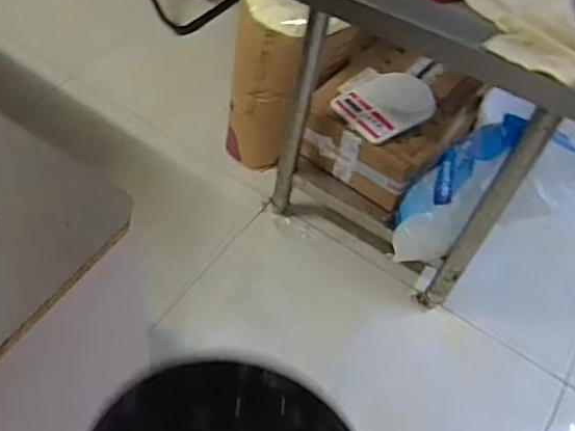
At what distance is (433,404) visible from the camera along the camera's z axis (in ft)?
5.52

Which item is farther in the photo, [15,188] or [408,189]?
[408,189]

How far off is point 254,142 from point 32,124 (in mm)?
623

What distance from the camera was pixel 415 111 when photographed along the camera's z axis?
5.121 feet

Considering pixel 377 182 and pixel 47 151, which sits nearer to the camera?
pixel 47 151

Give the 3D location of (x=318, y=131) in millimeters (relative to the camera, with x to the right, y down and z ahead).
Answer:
(72, -208, 1566)

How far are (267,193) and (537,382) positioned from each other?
76.0cm

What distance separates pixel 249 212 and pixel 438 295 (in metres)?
0.51

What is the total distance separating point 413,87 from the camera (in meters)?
1.54

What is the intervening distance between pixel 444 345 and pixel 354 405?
0.29 meters

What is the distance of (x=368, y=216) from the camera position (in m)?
1.62

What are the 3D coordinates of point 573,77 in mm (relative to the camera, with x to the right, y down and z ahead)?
(431, -217, 1036)

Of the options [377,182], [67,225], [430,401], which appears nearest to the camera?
[67,225]

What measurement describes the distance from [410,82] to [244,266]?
62.8 centimetres

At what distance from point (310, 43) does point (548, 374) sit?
0.92 meters

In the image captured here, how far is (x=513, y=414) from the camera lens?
1592mm

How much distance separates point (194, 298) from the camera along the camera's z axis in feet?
5.23

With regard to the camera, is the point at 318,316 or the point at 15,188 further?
the point at 318,316

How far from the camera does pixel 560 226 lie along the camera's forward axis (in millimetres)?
1680

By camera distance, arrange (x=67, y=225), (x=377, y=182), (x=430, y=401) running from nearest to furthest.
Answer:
(x=67, y=225), (x=377, y=182), (x=430, y=401)

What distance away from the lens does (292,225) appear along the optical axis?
1.76 metres

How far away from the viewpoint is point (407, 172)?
58.26 inches

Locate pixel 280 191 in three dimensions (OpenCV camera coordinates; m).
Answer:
(-0.024, -0.067, 1.717)
